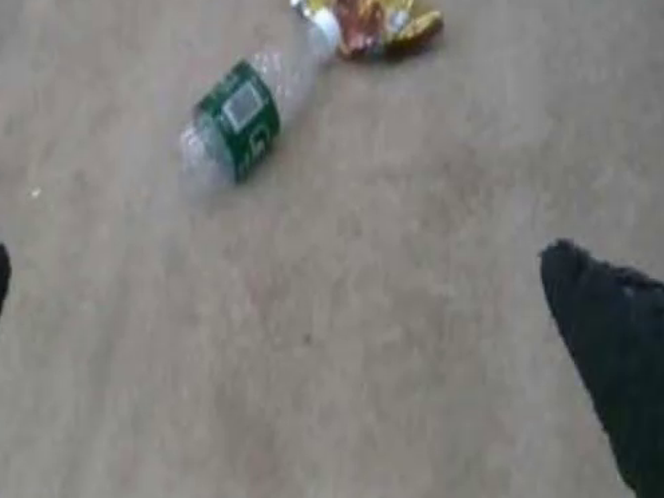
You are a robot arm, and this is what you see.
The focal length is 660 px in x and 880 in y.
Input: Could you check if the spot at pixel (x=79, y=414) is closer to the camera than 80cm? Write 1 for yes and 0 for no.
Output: 1
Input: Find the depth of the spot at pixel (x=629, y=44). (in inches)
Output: Around 21.6in.
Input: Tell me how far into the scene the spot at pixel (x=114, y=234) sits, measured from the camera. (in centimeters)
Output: Estimated at 59.4cm.
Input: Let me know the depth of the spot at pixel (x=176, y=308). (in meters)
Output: Approximately 0.529m.
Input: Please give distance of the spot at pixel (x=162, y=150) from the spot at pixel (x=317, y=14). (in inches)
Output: About 7.1in apart.
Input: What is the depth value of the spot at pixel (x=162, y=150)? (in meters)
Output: Looks like 0.636m.
